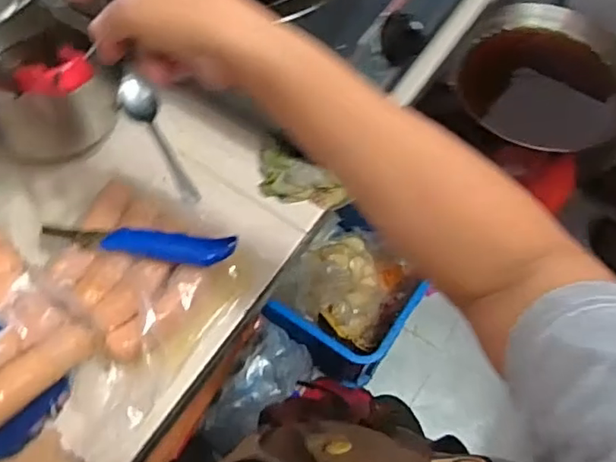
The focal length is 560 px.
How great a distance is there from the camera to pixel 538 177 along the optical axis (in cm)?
102.4

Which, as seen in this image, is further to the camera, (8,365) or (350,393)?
(350,393)

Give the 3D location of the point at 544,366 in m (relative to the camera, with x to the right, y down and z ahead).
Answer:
(0.109, 0.062, 0.260)

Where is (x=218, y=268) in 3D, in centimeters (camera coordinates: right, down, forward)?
(-8.3, 3.5, 51.3)

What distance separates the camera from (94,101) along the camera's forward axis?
0.563 m

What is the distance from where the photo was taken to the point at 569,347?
0.253 m

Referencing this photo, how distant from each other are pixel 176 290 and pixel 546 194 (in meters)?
0.816

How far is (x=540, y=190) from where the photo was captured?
3.447ft

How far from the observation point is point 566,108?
1226 mm

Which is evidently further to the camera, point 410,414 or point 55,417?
point 410,414

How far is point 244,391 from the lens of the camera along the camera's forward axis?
96.3cm

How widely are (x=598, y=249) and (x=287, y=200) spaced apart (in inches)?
45.97

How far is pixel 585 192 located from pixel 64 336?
159.9 centimetres

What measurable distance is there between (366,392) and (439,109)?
0.685 metres

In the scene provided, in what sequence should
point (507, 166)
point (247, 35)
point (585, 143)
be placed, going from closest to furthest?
point (247, 35) < point (507, 166) < point (585, 143)

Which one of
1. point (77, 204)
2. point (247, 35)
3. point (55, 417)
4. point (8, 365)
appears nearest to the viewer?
point (247, 35)

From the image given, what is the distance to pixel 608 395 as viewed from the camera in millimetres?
230

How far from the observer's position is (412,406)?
130.9 centimetres

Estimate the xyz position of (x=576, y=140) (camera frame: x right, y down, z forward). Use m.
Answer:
(0.588, -0.198, 1.243)

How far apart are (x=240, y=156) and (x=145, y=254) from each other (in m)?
0.157

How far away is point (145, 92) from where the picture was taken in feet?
1.986

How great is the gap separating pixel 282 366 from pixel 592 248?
92.4 cm
